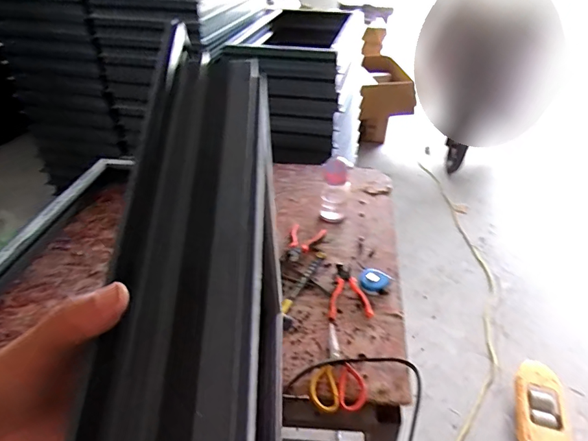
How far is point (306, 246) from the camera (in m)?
1.158
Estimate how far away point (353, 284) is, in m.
1.032
